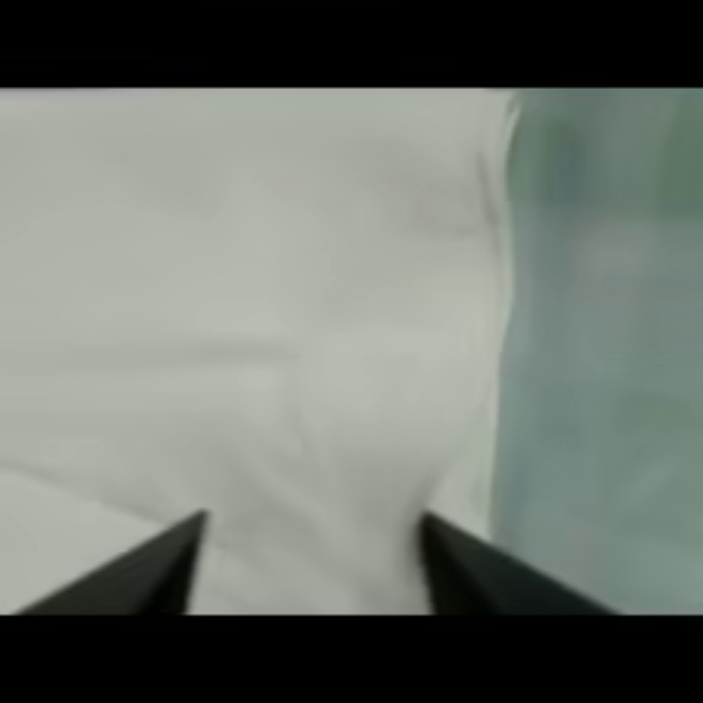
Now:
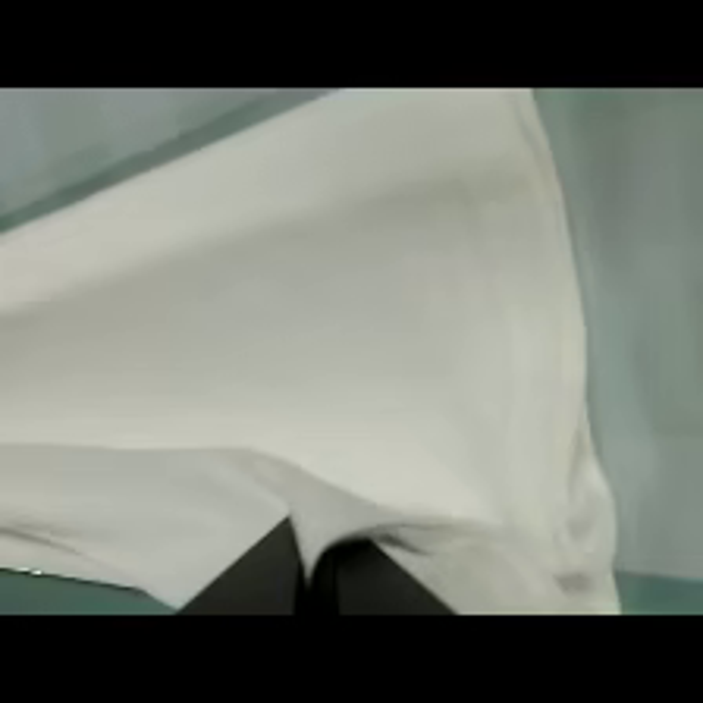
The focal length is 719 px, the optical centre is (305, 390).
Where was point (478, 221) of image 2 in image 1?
[407, 250]
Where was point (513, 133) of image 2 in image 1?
[463, 172]
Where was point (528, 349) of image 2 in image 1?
[433, 389]
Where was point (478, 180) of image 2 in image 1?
[416, 209]
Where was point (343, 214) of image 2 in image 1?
[260, 204]
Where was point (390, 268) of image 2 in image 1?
[304, 273]
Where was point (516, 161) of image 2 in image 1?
[460, 202]
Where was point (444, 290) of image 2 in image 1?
[357, 309]
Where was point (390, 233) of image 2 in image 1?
[310, 237]
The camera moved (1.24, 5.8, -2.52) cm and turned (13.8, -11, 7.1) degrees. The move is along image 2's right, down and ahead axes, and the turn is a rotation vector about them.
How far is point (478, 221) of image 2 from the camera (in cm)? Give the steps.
Same point in image 1: (407, 250)
Lens distortion: small
Corrected for the turn = (407, 250) rotated by (-13.8, 11, -7.1) degrees = (542, 402)
Parallax in y = 402 − 221 = 181 px
Pixels from centre = 402 − 390 = 12 px
Depth = (focal length × move down − pixels from centre × move ahead) / parallax = (719 × 5.8 − 12 × (-2.52)) / 181 = (4170.2 − (-30.24)) / 181 = 4200.44 / 181 = 23.2 cm
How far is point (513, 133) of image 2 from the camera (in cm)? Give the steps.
Same point in image 1: (463, 172)
Lens distortion: small
Corrected for the turn = (463, 172) rotated by (-13.8, 11, -7.1) degrees = (586, 318)
Parallax in y = 318 − 133 = 185 px
Pixels from centre = 318 − 390 = -72 px
Depth = (focal length × move down − pixels from centre × move ahead) / parallax = (719 × 5.8 − (-72) × (-2.52)) / 185 = (4170.2 − 181.44) / 185 = 3988.76 / 185 = 21.6 cm
